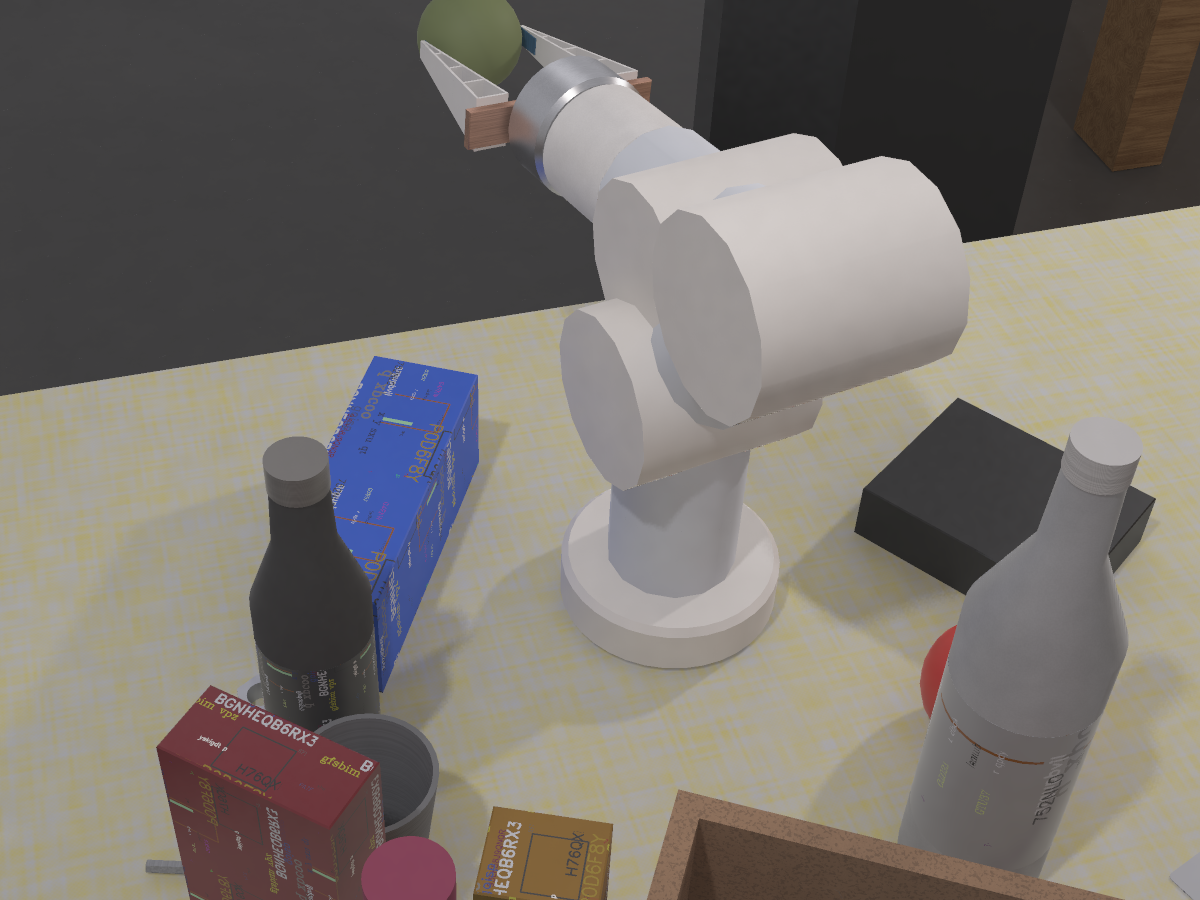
[INFO] the spot at pixel 975,739 depth (from camera): 80 centimetres
[INFO] camera depth of the bottle at pixel 1029,672: 76 centimetres
[INFO] 3D dist the spot at pixel 453,275 to the spot at pixel 447,490: 146 centimetres
[INFO] Euclidean distance the bottle at pixel 1029,672 to the ball at pixel 474,34: 53 centimetres
[INFO] the spot at pixel 291,146-the spot at pixel 622,113 closer to camera: the spot at pixel 622,113
[INFO] the spot at pixel 453,275 behind the spot at pixel 447,490 (depth): 142 centimetres
